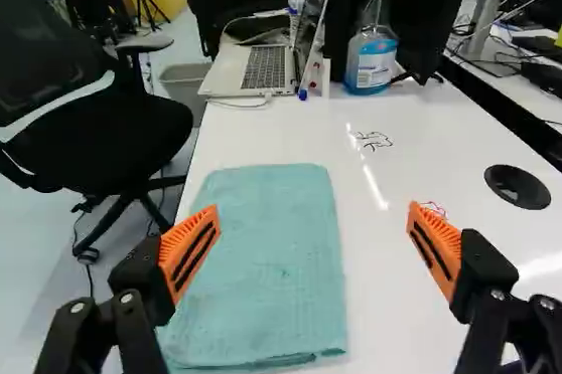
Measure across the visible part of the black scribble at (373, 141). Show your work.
Physical size ≈ 6.6 cm
Opposite edges: (358, 141), (393, 141)
Size in the image = 393 - 358 = 35 px
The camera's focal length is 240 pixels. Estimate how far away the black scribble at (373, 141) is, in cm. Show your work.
Depth = focal length · physical size / size in the image = 240 · 6.6 / 35 = 45.3 cm
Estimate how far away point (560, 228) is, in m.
0.313
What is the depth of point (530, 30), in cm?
94.2
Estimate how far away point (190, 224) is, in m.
0.148
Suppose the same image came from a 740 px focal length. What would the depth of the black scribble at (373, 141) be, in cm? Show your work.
Depth = focal length · physical size / size in the image = 740 · 6.6 / 35 = 139.5 cm
